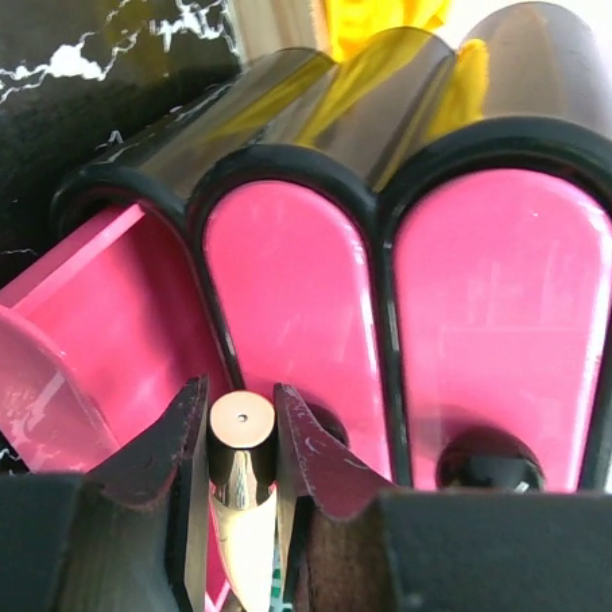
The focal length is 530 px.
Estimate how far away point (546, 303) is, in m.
0.129
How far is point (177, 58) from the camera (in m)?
0.259
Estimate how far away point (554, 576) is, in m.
0.031
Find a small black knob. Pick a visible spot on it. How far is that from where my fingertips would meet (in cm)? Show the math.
Where the fingertips would meet: pixel (247, 396), depth ~ 14.9 cm
Small black knob: pixel (484, 457), depth ~ 15.1 cm
Ahead = object depth - fingertip depth = 15.1 - 14.9 = 0.2 cm
Right of the fingertips ~ 6.8 cm
Down from the fingertips ~ 1.8 cm
Distance = sqrt(ahead**2 + right**2 + down**2) = sqrt(0.2**2 + 6.8**2 + 1.8**2) = 7.0 cm
